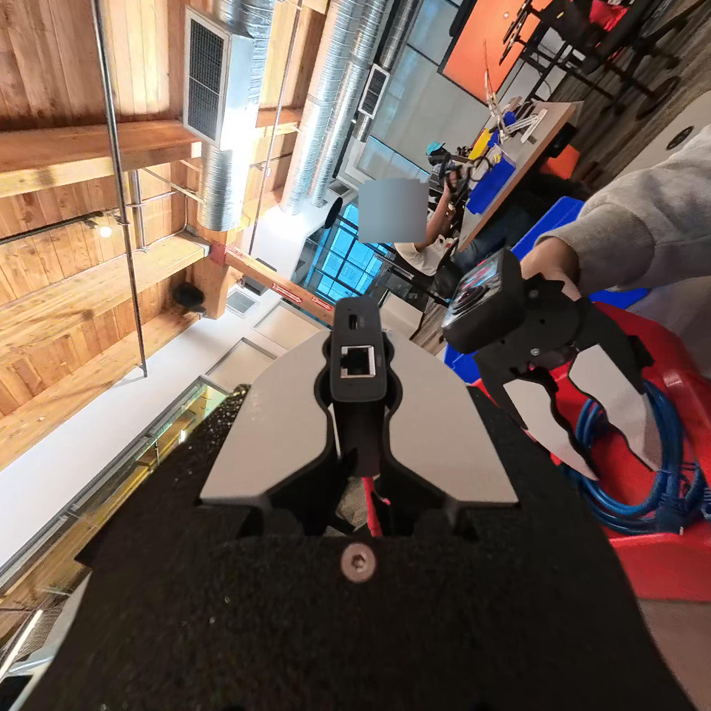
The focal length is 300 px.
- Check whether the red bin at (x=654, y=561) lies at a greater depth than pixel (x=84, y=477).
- no
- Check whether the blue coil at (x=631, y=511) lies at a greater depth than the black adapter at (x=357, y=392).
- yes
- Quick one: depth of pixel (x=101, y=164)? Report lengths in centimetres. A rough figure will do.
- Looks like 208 cm.
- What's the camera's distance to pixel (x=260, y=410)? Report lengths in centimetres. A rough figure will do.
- Its depth is about 8 cm.
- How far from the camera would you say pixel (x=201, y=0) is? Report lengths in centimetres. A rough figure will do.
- About 244 cm from the camera.
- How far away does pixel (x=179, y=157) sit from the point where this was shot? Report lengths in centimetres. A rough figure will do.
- Depth: 266 cm.
